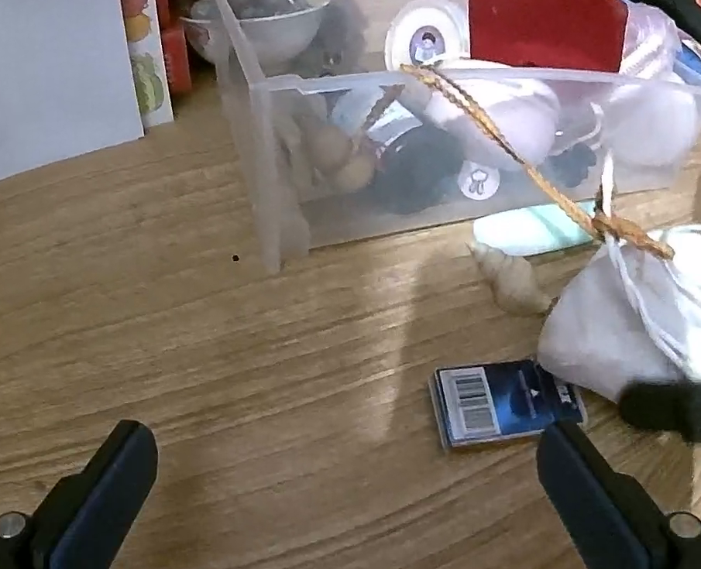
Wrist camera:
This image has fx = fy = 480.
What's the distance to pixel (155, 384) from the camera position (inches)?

About 5.7 in from the camera.

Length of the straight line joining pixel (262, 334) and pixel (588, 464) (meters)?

Estimated: 0.113 m.

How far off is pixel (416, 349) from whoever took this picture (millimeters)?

The depth is 161 mm.

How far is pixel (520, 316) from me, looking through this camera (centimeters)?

Looks like 17.2 cm.

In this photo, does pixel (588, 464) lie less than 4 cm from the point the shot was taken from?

No

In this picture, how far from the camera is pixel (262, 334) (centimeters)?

Roughly 16.2 cm.

